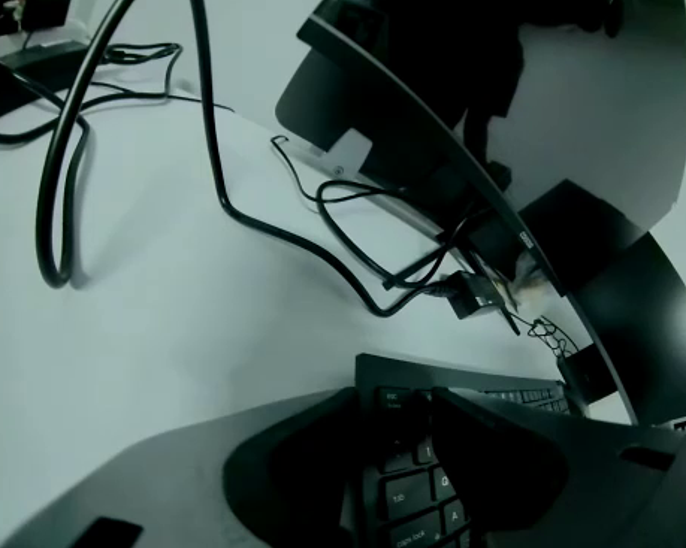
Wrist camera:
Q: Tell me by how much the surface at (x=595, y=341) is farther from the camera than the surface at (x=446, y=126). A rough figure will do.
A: 8 inches.
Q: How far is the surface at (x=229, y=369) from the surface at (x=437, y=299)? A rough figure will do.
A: 8 inches.
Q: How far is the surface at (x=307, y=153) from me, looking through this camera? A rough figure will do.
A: 10 inches.
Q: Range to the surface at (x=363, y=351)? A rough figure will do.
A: 5 inches.
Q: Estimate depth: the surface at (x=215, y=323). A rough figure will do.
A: 4 inches.
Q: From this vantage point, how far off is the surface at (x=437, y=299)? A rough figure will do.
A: 9 inches.
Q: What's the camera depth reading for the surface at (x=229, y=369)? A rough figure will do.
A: 4 inches.
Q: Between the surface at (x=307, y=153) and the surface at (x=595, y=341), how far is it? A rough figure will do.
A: 31 inches.
